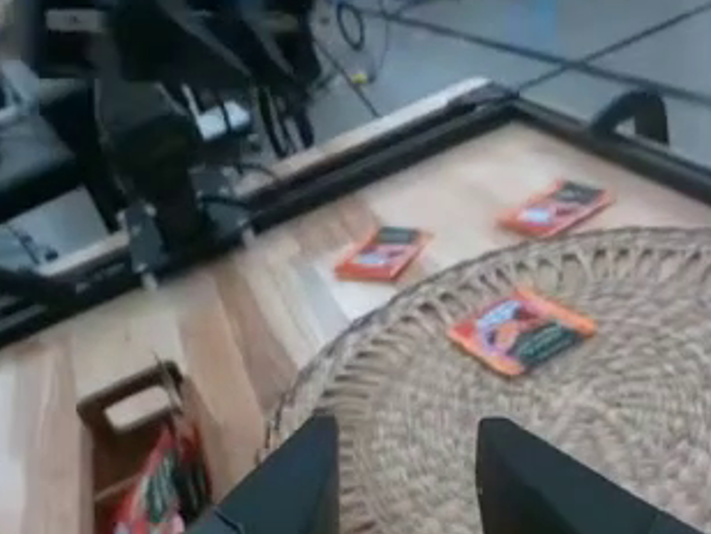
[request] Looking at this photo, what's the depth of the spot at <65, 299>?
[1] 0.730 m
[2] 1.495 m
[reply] [1]
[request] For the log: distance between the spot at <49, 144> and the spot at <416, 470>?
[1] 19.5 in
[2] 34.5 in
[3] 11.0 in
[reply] [2]
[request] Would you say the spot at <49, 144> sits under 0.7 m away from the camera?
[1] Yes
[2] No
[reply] [2]
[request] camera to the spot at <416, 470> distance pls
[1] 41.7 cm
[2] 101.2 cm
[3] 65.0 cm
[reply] [1]
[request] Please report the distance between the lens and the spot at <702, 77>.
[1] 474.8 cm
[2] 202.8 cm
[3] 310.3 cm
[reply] [3]
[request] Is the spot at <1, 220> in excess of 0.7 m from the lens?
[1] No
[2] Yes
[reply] [2]
